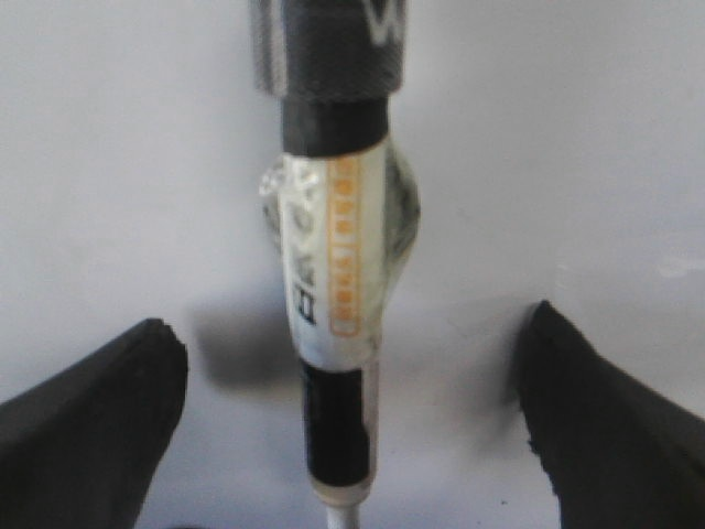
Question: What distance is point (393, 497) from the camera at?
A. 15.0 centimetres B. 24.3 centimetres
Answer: A

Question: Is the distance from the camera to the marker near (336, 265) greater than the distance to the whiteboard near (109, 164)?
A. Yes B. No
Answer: B

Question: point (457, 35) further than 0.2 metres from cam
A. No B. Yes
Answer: A

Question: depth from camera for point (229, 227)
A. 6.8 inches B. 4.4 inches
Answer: B

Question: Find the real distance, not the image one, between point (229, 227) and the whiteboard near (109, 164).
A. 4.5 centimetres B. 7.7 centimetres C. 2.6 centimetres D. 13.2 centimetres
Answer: C

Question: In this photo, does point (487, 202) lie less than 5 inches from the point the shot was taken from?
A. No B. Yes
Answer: B

